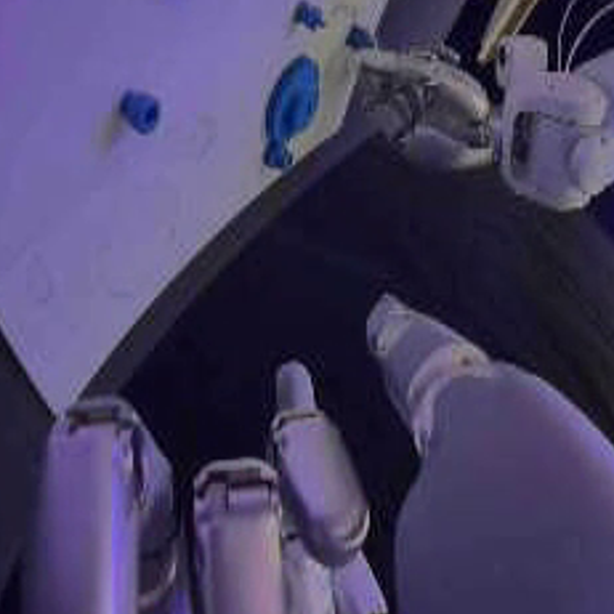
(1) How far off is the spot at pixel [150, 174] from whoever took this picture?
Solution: around 200 millimeters
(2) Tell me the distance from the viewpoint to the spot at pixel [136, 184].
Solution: around 194 millimeters
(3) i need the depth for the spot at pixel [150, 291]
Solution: around 258 millimeters
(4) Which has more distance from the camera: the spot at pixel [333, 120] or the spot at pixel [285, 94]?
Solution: the spot at pixel [333, 120]
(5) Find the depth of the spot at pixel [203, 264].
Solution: around 332 millimeters
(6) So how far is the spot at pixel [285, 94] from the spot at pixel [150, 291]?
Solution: around 149 millimeters
